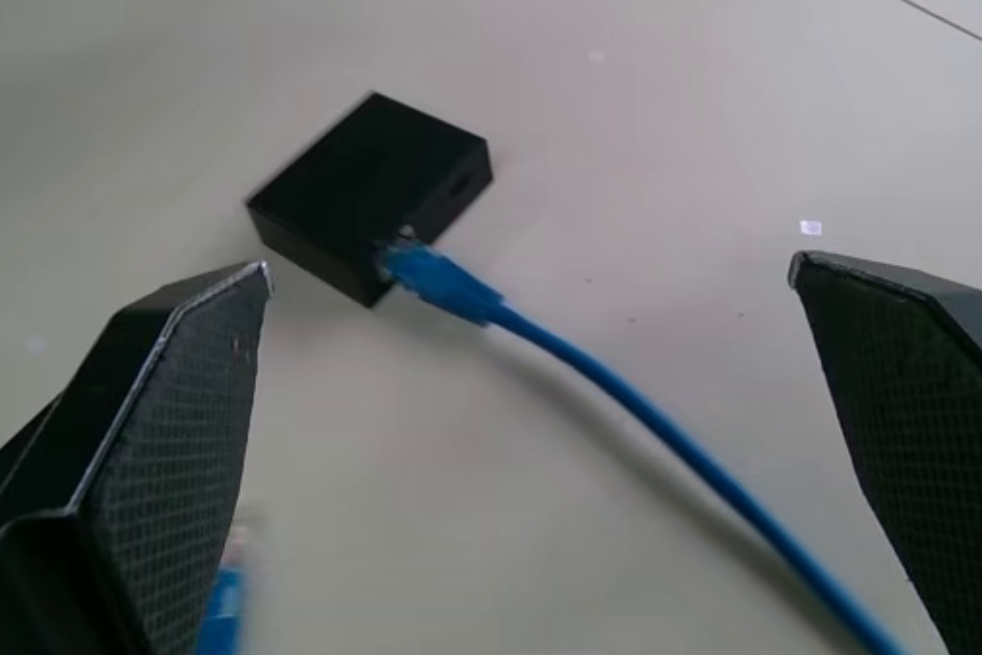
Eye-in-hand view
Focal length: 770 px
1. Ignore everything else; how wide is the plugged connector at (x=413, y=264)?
Around 12 millimeters
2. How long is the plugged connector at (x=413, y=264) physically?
Around 31 millimeters
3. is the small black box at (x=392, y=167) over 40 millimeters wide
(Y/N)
Y
